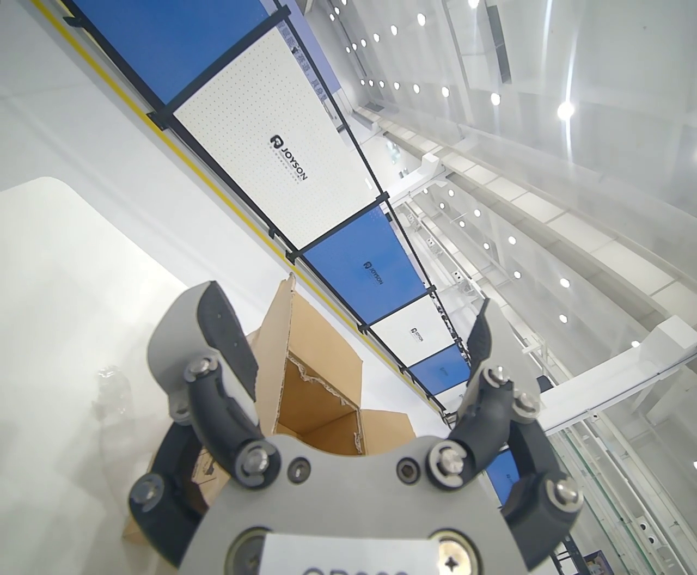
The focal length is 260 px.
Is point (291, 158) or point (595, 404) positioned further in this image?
point (595, 404)

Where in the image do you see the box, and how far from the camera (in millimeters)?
[317,381], 485 millimeters

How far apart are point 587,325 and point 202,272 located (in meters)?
9.837

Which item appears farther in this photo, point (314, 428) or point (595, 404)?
point (595, 404)

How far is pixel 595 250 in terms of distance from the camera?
6373 millimetres

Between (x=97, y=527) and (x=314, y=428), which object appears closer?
(x=97, y=527)

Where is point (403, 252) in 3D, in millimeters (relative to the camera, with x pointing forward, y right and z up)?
(2992, 559, 409)

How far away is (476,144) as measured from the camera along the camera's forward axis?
821.5 cm

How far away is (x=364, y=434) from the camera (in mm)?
521

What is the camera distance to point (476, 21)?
5.602 m

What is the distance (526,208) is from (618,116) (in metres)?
3.067

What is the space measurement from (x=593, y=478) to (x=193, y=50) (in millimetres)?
12460

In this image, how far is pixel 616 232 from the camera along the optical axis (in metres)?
6.242

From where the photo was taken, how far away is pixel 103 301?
1.192ft

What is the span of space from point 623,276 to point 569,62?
4.938 metres

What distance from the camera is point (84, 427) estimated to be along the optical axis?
0.276m

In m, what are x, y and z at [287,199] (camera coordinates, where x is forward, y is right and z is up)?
(2.349, -0.612, 0.806)

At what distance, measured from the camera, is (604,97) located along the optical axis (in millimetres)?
4635
